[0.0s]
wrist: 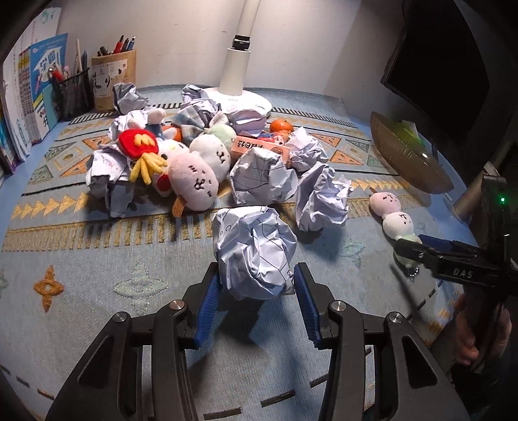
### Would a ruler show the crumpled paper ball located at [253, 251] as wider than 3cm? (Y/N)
Y

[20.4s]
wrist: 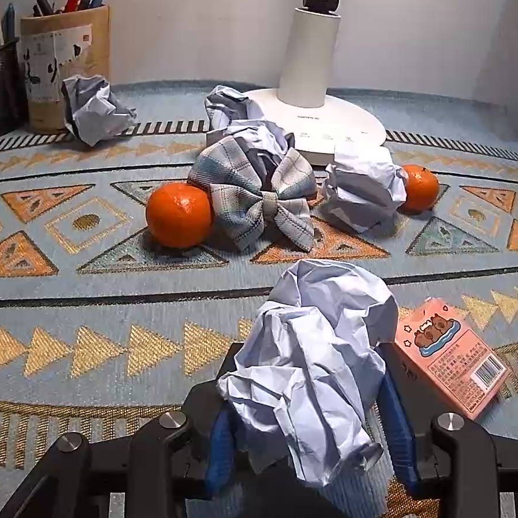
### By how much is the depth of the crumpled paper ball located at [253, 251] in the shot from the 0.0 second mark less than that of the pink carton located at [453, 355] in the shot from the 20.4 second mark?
4.5cm

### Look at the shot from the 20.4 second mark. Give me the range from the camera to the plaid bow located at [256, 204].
19.7cm

